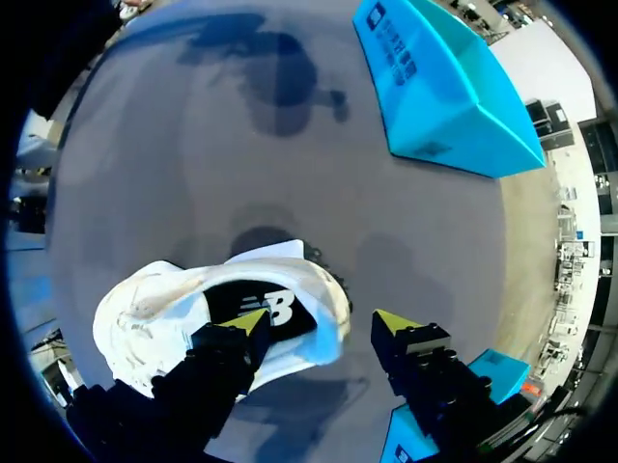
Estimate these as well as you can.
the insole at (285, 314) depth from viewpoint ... 6.2 inches
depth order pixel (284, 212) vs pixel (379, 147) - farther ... Pixel (379, 147)
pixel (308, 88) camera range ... 8.4 inches
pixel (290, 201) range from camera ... 8.1 inches
